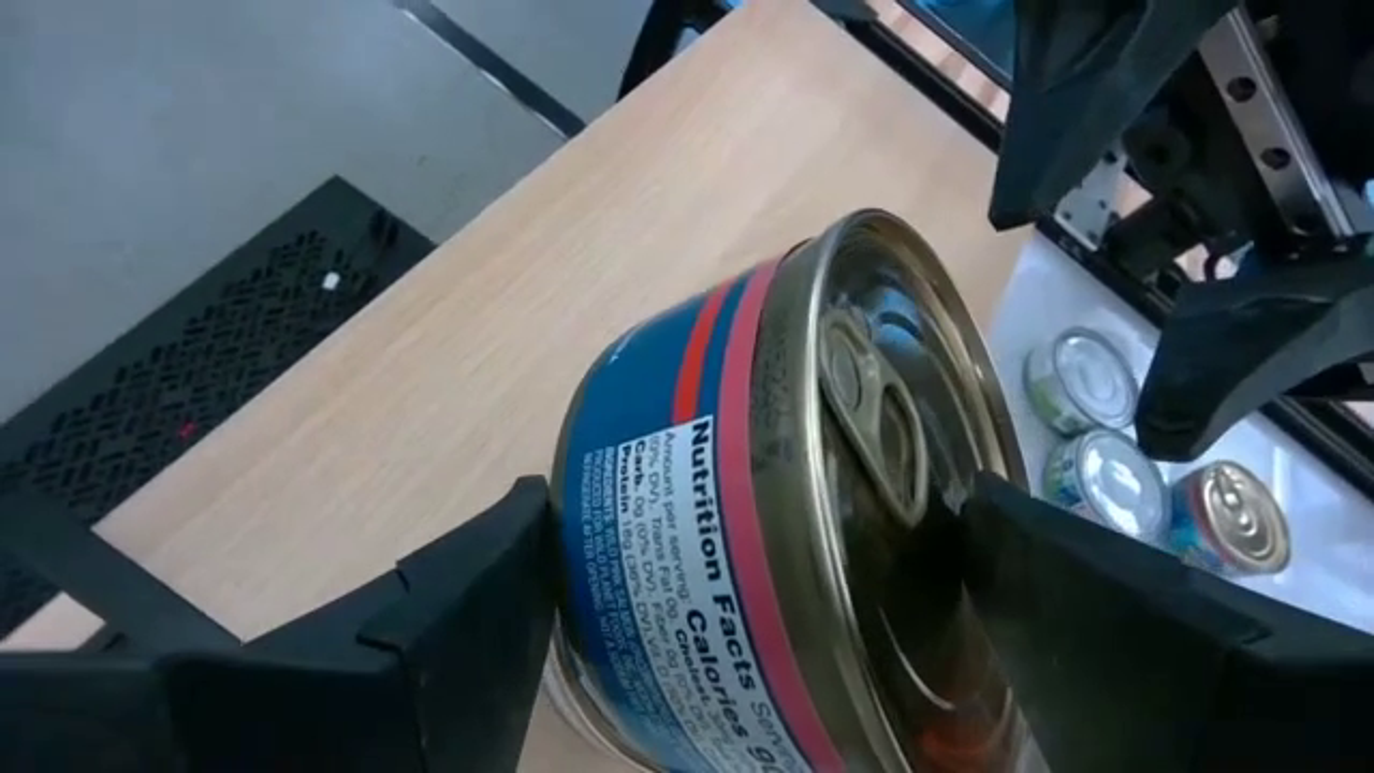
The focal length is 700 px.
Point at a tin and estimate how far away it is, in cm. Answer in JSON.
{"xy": [1080, 378], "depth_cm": 51.7}
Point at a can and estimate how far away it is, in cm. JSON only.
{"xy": [1229, 529], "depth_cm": 48.8}
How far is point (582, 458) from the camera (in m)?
0.10
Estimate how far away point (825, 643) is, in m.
0.08
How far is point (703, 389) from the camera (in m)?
0.09
